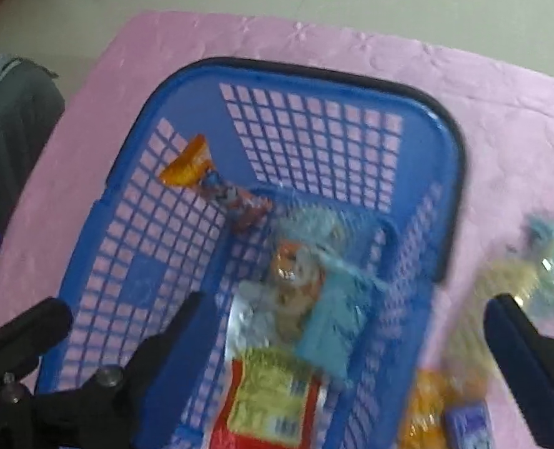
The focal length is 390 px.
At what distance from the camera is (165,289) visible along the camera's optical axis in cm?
25.8

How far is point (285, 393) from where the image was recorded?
0.812 feet

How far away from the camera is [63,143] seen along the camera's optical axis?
0.40 m

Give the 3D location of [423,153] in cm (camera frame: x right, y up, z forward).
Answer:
(7.3, 3.6, 17.9)

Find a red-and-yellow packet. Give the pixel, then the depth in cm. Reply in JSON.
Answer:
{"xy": [263, 419], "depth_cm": 24.4}

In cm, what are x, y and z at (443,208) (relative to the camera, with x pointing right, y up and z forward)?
(6.9, 0.6, 14.9)

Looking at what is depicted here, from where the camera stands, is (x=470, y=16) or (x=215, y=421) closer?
(x=215, y=421)

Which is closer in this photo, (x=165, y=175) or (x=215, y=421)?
(x=165, y=175)

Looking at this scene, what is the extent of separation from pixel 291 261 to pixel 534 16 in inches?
42.69

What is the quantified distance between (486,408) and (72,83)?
138.0 centimetres

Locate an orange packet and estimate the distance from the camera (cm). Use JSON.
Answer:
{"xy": [421, 434], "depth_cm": 22.0}

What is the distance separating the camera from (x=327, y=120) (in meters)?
0.21

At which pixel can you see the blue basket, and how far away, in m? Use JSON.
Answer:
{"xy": [448, 157], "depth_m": 0.155}

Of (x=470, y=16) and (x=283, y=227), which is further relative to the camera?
(x=470, y=16)

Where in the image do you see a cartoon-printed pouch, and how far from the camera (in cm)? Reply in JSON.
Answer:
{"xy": [314, 294], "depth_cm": 22.4}

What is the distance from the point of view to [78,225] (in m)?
0.35

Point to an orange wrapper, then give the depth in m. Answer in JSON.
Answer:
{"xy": [189, 162], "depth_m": 0.222}

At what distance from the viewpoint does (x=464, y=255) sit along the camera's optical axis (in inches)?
10.06

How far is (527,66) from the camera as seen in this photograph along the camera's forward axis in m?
0.74

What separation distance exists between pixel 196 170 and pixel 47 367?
14.6 cm

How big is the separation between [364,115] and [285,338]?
14.4 cm

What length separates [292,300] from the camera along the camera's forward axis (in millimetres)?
229
